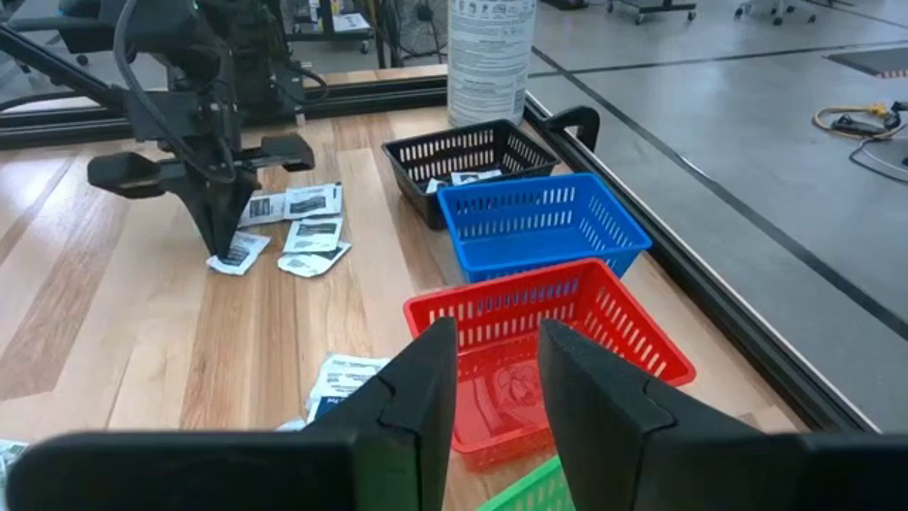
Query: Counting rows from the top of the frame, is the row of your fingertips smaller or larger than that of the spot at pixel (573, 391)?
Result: Smaller
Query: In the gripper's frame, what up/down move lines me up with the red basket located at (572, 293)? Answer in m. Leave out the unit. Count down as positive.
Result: 0.093
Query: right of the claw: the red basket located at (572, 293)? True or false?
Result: True
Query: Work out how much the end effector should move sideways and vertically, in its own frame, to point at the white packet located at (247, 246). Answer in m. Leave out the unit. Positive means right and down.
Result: (-0.207, 0.088)
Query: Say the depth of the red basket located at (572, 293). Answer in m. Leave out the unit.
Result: 0.348
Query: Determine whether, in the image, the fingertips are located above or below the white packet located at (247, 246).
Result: Below
